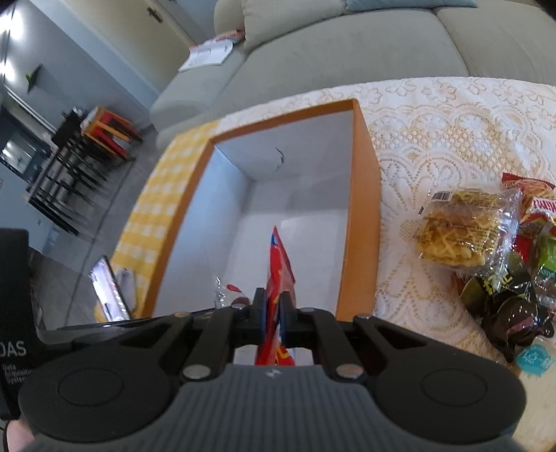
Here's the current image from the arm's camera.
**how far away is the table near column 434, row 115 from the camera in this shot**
0.310 metres.

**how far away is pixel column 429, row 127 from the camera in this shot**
0.305 metres.

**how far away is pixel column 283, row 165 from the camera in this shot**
0.362 metres.

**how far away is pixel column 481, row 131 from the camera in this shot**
0.257 metres.

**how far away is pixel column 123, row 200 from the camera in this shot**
1.833 metres.

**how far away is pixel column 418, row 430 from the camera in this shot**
0.034 metres.

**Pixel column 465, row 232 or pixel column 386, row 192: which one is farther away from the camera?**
Pixel column 386, row 192.

